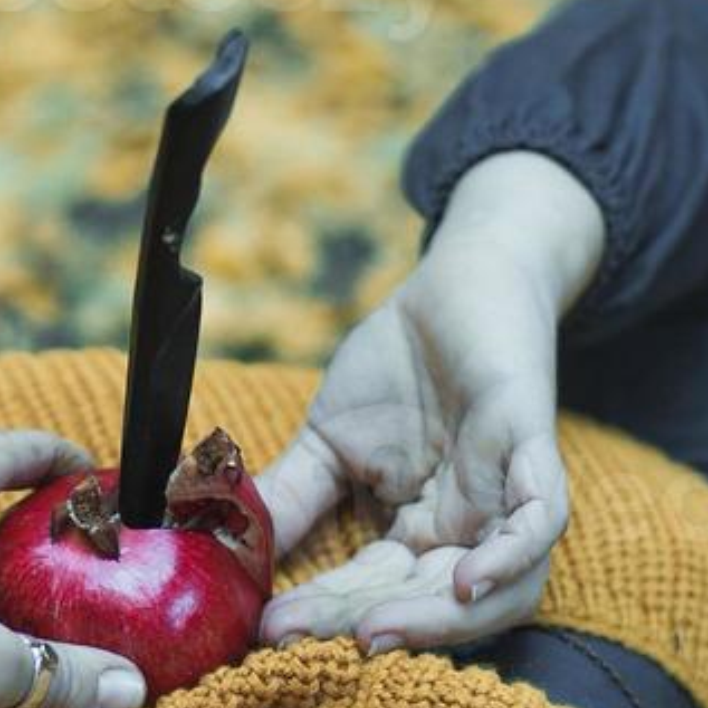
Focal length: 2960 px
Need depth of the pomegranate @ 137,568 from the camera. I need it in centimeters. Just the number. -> 80.5
